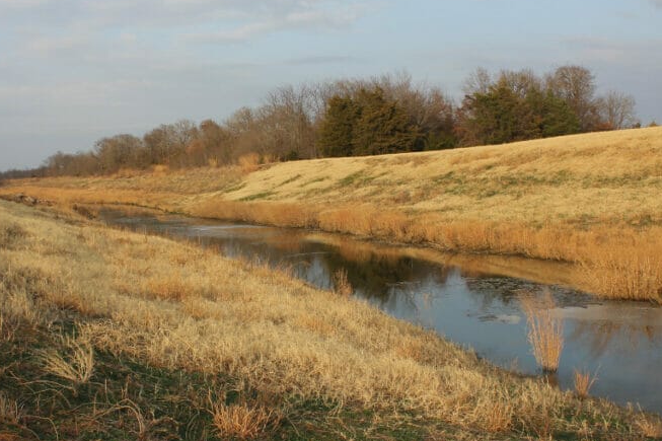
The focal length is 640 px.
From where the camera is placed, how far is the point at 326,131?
6403cm

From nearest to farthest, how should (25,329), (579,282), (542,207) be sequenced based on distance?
(25,329)
(579,282)
(542,207)

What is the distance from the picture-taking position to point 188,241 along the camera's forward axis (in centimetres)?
2323

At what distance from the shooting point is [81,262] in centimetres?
1250

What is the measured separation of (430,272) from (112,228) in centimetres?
1227

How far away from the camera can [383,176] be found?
4169cm

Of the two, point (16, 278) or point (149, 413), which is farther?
point (16, 278)

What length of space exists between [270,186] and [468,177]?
61.0 ft

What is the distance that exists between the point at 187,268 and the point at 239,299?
11.5 feet

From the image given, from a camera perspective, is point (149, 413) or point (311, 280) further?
point (311, 280)

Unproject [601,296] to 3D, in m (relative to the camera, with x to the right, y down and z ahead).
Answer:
(6.14, 1.73, 14.92)

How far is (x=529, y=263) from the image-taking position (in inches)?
779

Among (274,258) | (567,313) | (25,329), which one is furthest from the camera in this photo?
(274,258)

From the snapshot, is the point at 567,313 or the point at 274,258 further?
the point at 274,258

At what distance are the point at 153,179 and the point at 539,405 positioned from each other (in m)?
66.9

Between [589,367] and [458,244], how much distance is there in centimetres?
1306

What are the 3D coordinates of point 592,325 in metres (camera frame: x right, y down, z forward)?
(4.99, 2.02, 12.52)

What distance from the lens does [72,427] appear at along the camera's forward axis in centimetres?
433

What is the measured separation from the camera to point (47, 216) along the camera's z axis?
82.9 ft

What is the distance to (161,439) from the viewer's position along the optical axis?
4405 mm

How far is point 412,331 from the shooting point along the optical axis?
35.3 ft

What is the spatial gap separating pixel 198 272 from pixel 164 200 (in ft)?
133

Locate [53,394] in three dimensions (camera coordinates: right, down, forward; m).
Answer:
(-2.13, 1.33, 4.80)
